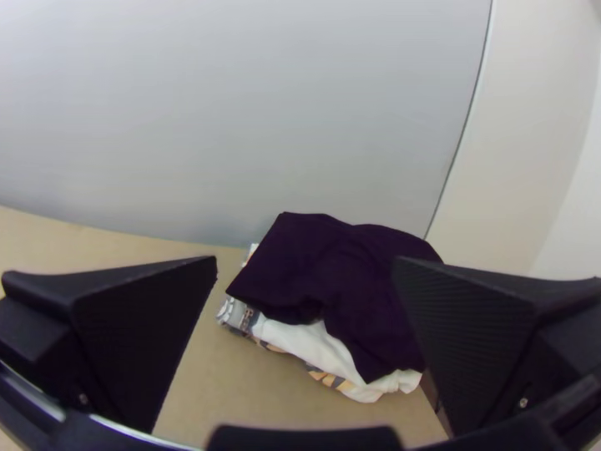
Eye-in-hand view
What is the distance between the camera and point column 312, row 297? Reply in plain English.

The camera's distance to point column 312, row 297 comes out to 0.298 m.

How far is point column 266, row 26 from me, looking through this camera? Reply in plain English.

The scene depth at point column 266, row 26 is 0.431 m.

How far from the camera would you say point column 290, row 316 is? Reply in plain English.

Point column 290, row 316 lies at roughly 0.347 m from the camera.

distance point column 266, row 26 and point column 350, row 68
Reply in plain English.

The real-world distance between point column 266, row 26 and point column 350, row 68 is approximately 0.188 m.

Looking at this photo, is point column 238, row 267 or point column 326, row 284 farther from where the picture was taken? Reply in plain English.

Between point column 238, row 267 and point column 326, row 284, the more distant from the lens is point column 238, row 267.

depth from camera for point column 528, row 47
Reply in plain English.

The distance between the lens and point column 528, row 47 is 0.542 m.

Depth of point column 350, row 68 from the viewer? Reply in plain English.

The range from the camera to point column 350, row 68 is 0.507 m.

